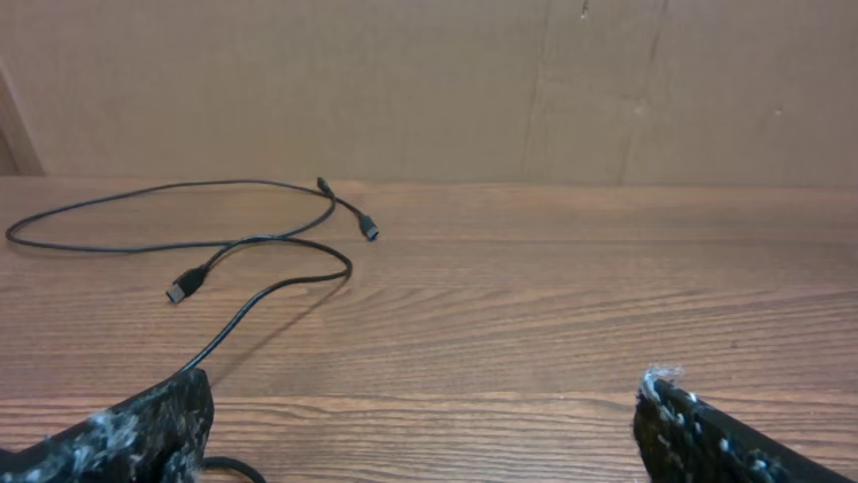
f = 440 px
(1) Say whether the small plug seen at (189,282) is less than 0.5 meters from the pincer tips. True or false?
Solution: True
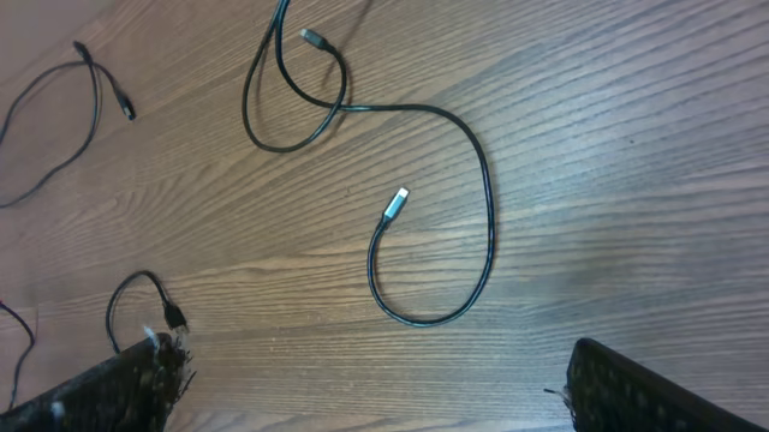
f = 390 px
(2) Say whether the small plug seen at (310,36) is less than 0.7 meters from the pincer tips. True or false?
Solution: True
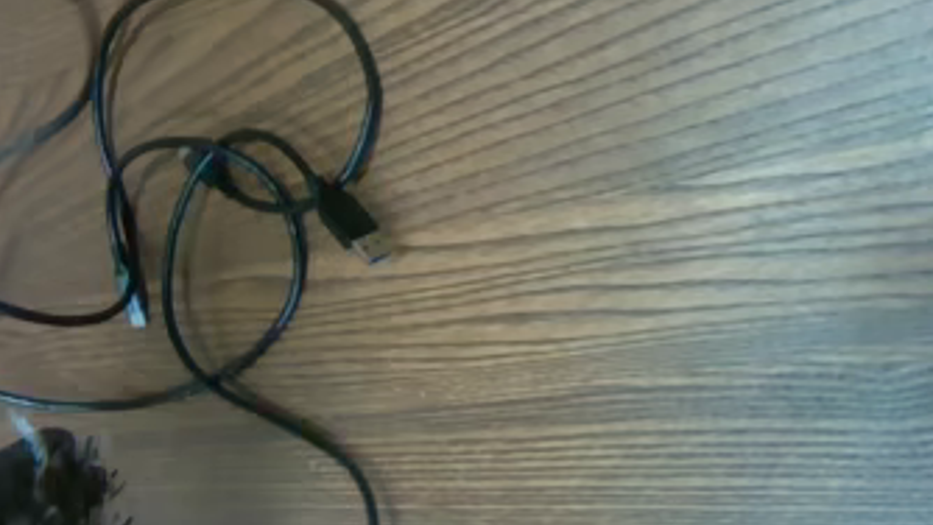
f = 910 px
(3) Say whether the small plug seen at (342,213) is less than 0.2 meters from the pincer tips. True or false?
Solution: False
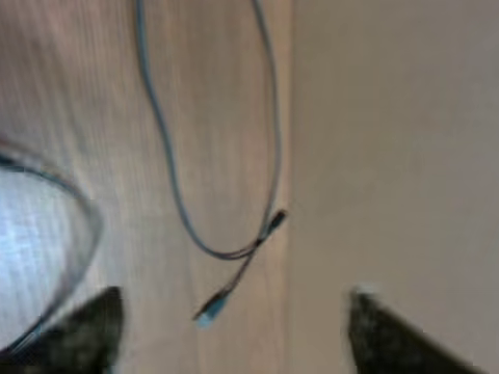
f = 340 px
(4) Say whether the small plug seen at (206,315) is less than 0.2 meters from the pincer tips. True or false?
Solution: False
